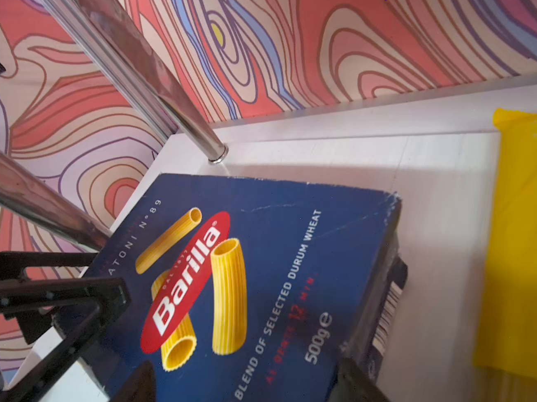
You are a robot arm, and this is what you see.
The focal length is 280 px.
Query: Point to the rigatoni box.
Result: (x=269, y=249)
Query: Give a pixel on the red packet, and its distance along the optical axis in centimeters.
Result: not in the image
